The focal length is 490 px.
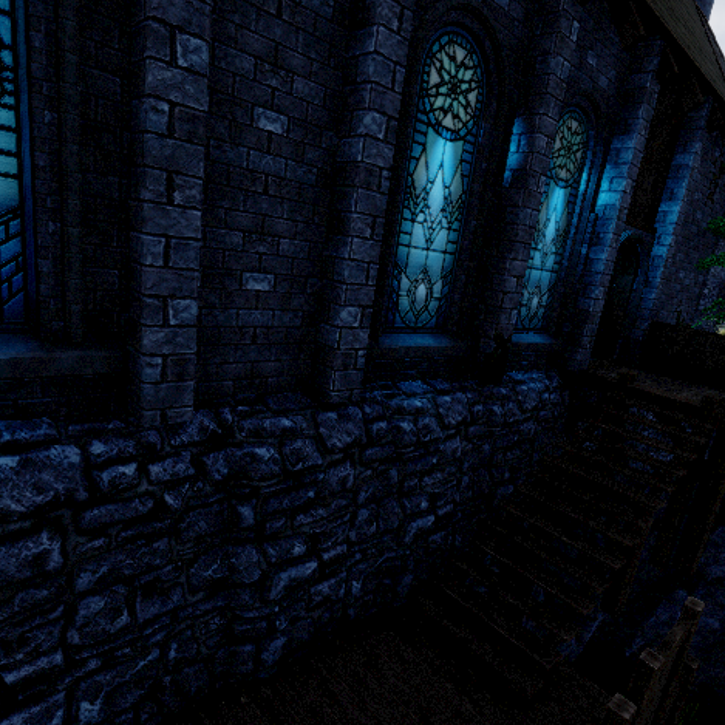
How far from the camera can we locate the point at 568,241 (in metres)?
8.95

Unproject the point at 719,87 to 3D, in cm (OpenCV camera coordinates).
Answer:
(790, -604, 1067)

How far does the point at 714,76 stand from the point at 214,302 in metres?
12.2

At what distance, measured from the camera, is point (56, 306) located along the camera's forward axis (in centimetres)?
416

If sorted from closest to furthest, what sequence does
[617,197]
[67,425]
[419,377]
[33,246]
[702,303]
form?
[33,246]
[67,425]
[419,377]
[617,197]
[702,303]

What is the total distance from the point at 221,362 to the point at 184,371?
69 centimetres

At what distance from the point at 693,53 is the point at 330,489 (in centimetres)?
1072

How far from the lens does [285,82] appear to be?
16.0ft

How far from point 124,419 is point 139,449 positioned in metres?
0.32

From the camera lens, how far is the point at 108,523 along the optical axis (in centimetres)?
422

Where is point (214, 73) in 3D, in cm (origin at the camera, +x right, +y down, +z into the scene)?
(-124, -245, 447)

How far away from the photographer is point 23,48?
3742 mm

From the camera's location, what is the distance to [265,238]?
5.14 meters

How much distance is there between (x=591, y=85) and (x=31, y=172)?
803 centimetres

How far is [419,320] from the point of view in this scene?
6.99m

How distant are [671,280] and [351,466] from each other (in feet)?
37.1

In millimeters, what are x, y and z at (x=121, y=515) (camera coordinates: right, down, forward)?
(-2011, 1303, 4267)

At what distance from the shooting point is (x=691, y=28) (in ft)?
34.1

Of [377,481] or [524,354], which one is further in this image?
[524,354]

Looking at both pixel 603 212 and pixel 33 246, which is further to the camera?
pixel 603 212

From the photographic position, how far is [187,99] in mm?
3985

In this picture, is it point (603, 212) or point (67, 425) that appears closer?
point (67, 425)

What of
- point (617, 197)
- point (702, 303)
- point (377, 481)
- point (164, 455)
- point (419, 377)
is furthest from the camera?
point (702, 303)
